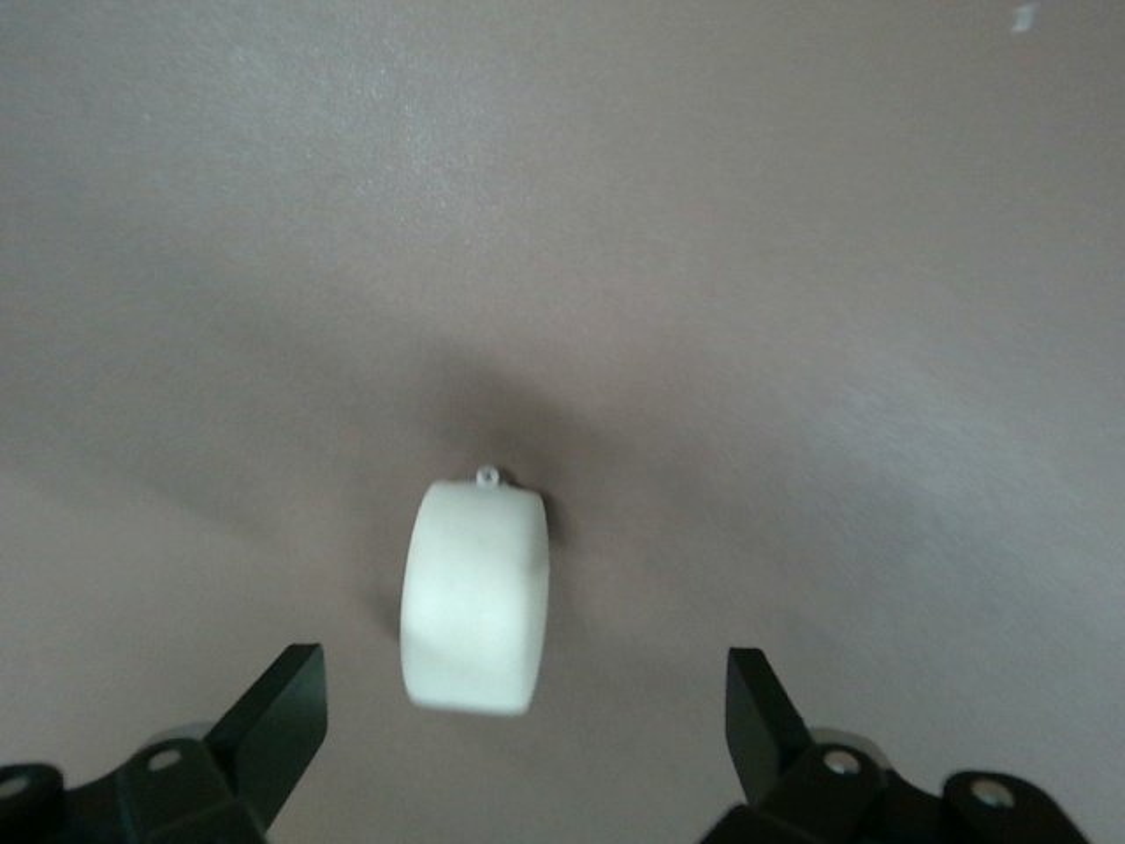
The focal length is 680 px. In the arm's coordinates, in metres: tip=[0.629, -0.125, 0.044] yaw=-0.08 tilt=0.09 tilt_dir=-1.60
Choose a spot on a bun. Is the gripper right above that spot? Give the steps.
Bun: at (475, 598)
Where the gripper would land: (527, 667)
Offset right in the image ≈ -0.012 m
Offset up in the image ≈ 0.019 m
Image right, in the arm's axes = (cos(yaw), sin(yaw)) = (cos(-0.08), sin(-0.08)) = (0.997, -0.080)
Image up, in the arm's axes = (-sin(yaw), cos(yaw)) = (0.080, 0.997)
Move = offset right × image right + offset up × image up = -0.012 × (0.997, -0.080) + 0.019 × (0.080, 0.997) = (-0.010, 0.020) m
Goal = tip + move = (0.629, -0.125) + (-0.010, 0.020) = (0.619, -0.105) m
Distance to move = √((-0.010)² + 0.020²) = 0.022 m
Lined up (within 0.02 m)? 0.022 ≥ 0.02, so no
